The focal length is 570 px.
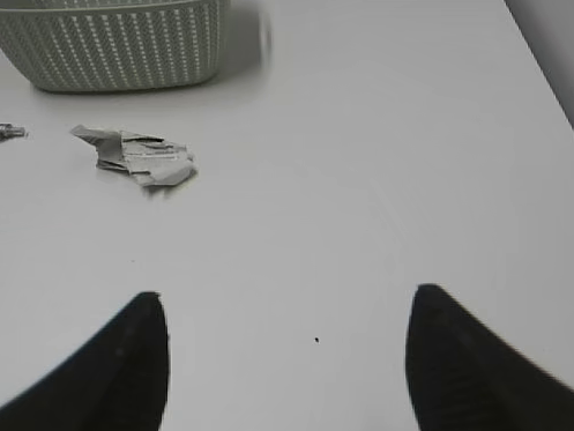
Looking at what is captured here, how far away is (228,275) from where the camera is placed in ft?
1.27

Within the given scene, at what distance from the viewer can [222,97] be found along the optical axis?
50.3 cm

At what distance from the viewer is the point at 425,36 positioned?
54.9cm

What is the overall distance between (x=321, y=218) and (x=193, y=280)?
4.03 inches

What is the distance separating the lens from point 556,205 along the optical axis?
419 millimetres

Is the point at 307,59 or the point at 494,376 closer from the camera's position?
the point at 494,376

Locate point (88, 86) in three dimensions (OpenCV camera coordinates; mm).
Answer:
(-172, -112, 495)

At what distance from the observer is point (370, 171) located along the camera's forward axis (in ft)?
1.46

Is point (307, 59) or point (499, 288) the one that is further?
point (307, 59)

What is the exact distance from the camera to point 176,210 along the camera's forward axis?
0.42 meters

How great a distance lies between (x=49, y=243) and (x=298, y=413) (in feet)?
0.71

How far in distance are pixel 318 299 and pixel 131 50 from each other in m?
0.26

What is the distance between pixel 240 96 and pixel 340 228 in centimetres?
16.8

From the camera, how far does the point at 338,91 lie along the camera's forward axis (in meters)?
0.50

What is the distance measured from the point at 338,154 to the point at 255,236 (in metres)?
0.10

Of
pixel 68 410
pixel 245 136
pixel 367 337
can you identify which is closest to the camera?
pixel 68 410

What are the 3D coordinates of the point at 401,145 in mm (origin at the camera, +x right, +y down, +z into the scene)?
(93, -58, 461)

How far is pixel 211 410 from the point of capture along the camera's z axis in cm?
33.3

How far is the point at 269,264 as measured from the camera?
15.49 inches

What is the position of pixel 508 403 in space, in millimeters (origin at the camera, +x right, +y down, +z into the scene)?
(30, 25, 77)

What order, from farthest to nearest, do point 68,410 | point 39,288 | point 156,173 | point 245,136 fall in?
point 245,136
point 156,173
point 39,288
point 68,410

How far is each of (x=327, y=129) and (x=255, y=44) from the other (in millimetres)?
137

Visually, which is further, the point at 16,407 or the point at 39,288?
the point at 39,288
